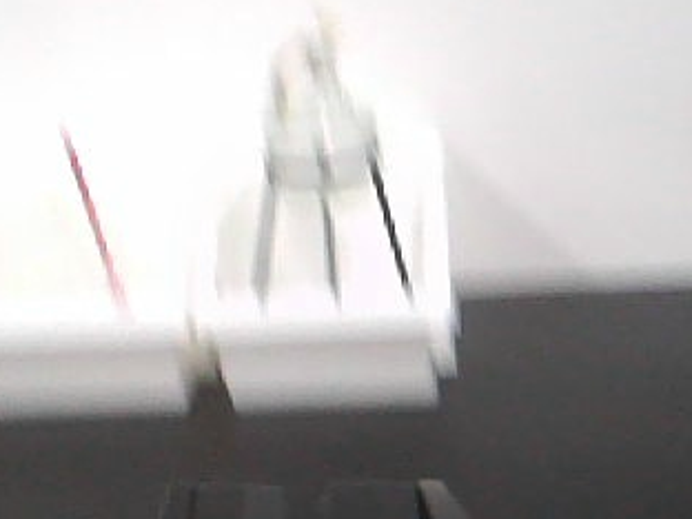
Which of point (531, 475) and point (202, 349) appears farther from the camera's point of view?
point (202, 349)

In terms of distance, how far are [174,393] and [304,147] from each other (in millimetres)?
176

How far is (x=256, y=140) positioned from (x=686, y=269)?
352mm

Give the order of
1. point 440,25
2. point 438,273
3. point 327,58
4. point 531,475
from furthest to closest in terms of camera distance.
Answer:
point 440,25
point 327,58
point 438,273
point 531,475

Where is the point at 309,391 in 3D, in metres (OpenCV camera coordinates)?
(-0.023, 0.083, 0.689)

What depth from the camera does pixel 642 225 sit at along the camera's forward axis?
2.827ft

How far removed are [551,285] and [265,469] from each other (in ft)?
1.208

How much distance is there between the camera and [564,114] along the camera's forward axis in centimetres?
83.6

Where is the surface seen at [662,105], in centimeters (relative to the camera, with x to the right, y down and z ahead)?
(23.5, -11.5, 83.1)

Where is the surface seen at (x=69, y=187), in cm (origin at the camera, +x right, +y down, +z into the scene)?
(-21.3, -5.6, 83.9)

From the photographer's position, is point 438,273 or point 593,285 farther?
point 593,285

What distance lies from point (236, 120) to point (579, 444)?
38.2cm

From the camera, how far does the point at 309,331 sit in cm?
65.6

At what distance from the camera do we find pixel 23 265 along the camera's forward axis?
2.490 feet

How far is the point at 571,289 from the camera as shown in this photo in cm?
87.4

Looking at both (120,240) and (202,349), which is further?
(120,240)

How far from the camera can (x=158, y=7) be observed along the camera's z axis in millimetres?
827

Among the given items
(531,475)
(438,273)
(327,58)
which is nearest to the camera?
(531,475)

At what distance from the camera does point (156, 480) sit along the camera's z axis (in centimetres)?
59.1

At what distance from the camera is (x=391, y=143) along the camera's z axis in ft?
2.798

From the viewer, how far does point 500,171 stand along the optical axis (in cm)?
85.4

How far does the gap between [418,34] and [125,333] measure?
0.324 metres

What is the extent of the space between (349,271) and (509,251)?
6.50 inches
